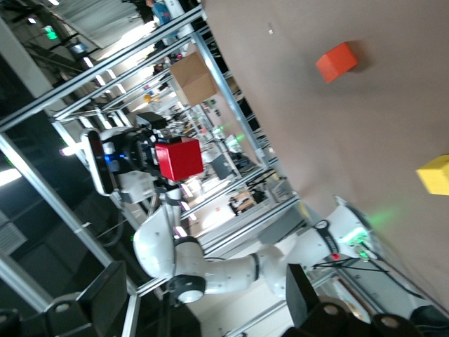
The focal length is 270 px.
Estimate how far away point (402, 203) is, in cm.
65.2
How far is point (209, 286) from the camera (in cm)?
79.0
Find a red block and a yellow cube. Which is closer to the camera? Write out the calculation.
Red block: pixel (339, 60), depth ≈ 52.2 cm
Yellow cube: pixel (433, 173), depth ≈ 43.3 cm
Compare the depths: 43.3 < 52.2
Closer to the camera: yellow cube
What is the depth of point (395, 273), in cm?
92.7
